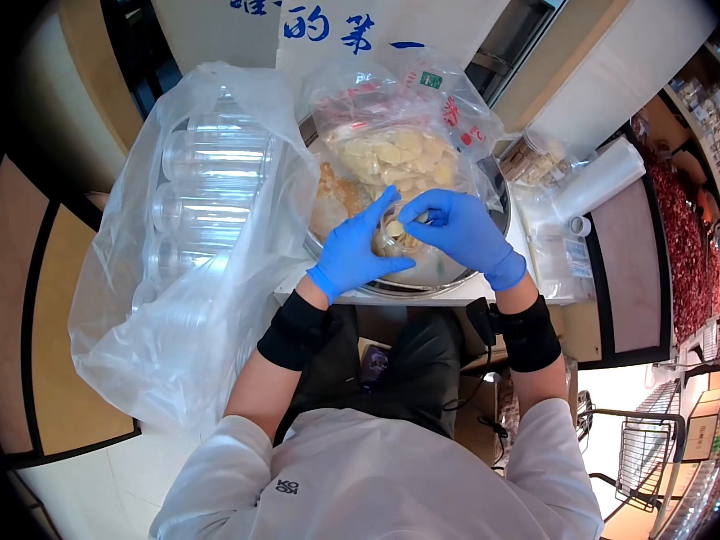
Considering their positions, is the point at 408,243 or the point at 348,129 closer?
the point at 408,243

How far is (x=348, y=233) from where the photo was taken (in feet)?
1.150

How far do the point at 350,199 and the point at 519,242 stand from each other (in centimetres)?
40.9

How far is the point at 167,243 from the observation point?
1.156ft

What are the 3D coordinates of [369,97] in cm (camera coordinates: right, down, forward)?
(1.7, -38.0, 52.3)

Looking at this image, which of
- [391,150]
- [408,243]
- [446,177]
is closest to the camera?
[408,243]

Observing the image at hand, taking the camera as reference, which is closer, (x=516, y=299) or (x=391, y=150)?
(x=516, y=299)

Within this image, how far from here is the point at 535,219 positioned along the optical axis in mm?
579

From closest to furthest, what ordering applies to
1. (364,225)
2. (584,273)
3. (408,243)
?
(364,225)
(408,243)
(584,273)

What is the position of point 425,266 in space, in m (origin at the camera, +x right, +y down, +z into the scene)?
(0.124, -0.006, 0.513)

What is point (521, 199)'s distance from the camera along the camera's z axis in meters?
0.604

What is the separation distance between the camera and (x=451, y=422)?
50.7cm

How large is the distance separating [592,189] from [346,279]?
674mm

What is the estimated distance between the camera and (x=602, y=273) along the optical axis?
21.44 inches

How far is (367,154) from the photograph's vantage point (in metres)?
0.470

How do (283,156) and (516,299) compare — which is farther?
(283,156)

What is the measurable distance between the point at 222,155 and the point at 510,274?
0.418 m

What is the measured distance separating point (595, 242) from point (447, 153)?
52.8 cm

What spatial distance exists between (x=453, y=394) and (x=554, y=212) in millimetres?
548

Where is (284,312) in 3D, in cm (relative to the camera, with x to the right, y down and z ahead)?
(-9.9, 5.6, 35.0)

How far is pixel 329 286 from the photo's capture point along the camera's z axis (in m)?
0.341

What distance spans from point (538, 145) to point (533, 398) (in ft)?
1.757

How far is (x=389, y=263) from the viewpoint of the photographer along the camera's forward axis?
36.1cm
